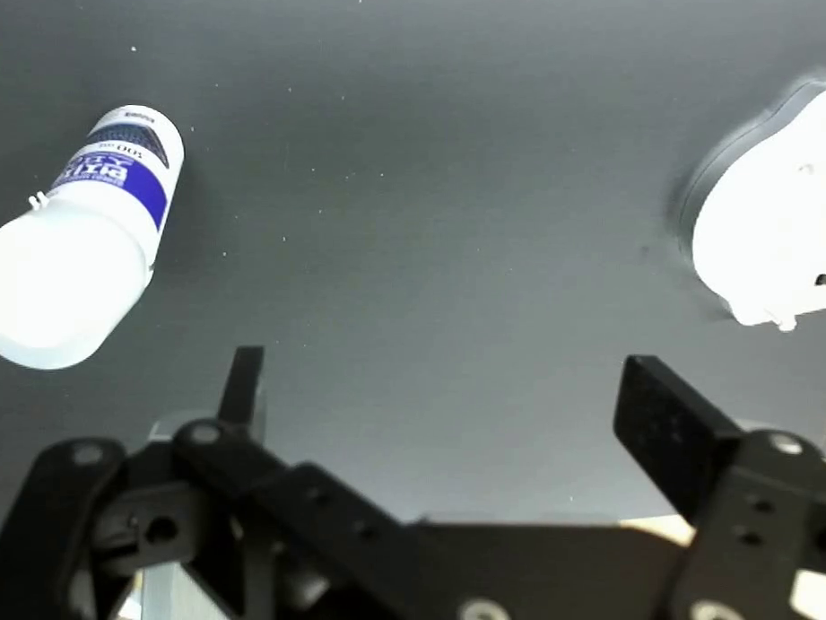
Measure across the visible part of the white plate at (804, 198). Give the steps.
True span ~ 19.3 cm
Edge pixels: (782, 97), (782, 331)
Apparent span = 331 - 97 = 234 px
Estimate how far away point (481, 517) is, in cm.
67.6
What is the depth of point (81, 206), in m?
0.280
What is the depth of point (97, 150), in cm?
34.8
